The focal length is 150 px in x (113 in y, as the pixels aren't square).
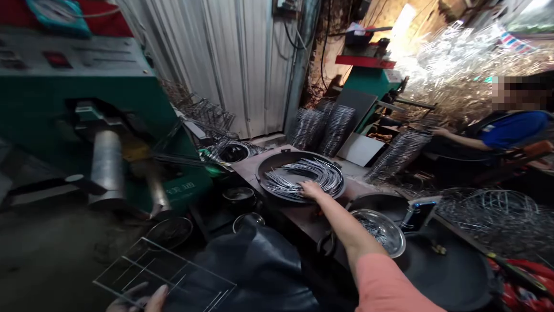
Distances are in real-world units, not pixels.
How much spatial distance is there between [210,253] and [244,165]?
0.504 metres

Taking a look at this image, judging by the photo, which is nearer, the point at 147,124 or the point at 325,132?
the point at 147,124

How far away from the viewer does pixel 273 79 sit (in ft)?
4.373

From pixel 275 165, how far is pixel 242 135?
3.144 feet

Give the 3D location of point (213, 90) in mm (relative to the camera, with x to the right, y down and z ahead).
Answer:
(-436, -595, 1141)

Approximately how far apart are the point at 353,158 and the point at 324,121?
0.655 meters

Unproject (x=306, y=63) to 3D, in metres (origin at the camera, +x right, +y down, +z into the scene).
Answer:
(0.245, -0.993, 1.299)

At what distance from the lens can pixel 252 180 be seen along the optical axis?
2.368ft

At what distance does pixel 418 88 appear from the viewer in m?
2.341

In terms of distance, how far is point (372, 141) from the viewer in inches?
59.79

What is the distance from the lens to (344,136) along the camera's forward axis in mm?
1510

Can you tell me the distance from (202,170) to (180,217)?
457 millimetres

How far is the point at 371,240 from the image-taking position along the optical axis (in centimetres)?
28.9

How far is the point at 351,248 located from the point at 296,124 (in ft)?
4.234

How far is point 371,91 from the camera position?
1.284 m

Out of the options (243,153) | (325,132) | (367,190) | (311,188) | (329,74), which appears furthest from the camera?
(329,74)

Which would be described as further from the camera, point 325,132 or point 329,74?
point 329,74

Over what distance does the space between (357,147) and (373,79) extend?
2.677 ft

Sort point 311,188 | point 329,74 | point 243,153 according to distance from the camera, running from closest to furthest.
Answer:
point 311,188 < point 243,153 < point 329,74

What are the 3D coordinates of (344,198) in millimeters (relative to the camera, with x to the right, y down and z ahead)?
(311, 262, 659)

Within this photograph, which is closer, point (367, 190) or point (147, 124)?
point (147, 124)

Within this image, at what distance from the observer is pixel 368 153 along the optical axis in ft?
5.154

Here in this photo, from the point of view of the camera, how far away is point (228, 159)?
4.230 ft
